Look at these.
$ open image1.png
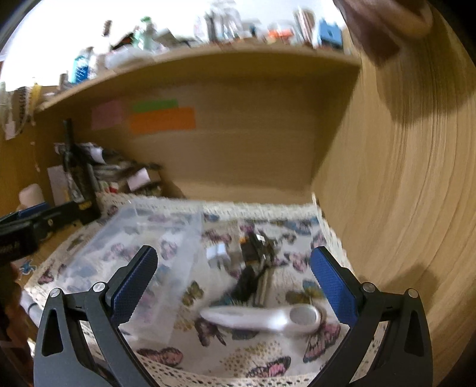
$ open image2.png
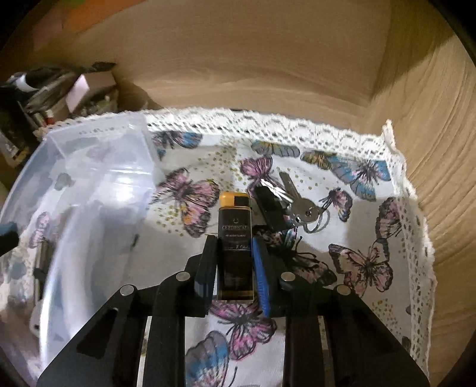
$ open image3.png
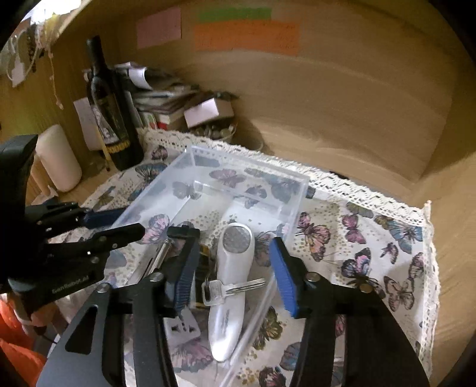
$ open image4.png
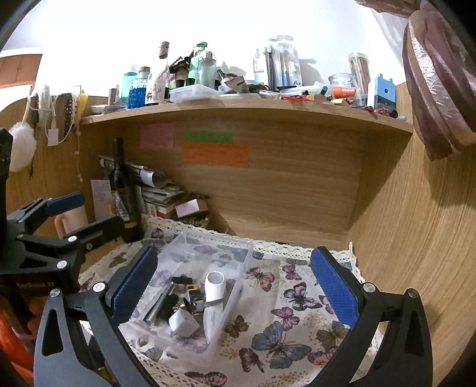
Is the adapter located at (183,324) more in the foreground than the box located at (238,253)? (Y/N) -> Y
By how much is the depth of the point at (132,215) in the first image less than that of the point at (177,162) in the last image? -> 143 mm
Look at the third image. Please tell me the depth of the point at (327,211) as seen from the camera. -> 250 mm
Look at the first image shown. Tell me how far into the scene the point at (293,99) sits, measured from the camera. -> 386 mm
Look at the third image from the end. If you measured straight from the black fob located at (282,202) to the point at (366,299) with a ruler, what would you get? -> 116 mm
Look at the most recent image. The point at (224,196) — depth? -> 537 mm
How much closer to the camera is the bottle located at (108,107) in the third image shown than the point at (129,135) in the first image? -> 223 mm
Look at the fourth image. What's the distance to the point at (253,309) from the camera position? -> 288 mm
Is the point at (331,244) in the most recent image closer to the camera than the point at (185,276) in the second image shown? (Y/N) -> N
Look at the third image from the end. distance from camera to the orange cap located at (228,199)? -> 125 mm
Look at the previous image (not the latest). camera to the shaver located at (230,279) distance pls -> 163 mm
